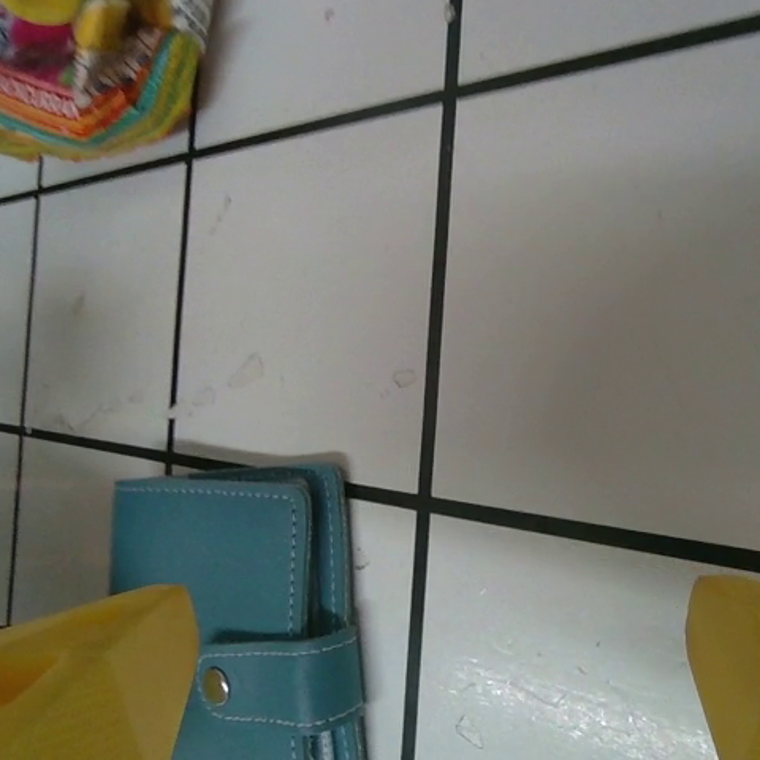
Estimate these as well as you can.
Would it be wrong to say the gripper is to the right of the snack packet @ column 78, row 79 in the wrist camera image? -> no
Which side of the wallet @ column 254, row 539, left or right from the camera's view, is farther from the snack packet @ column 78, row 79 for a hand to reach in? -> right
